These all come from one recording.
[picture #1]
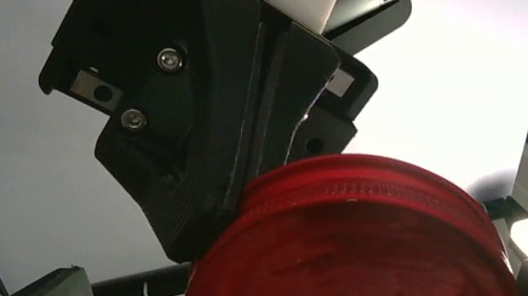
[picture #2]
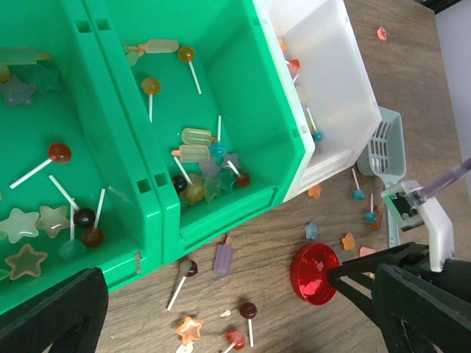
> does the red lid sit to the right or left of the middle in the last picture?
right
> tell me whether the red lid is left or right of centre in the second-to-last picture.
right
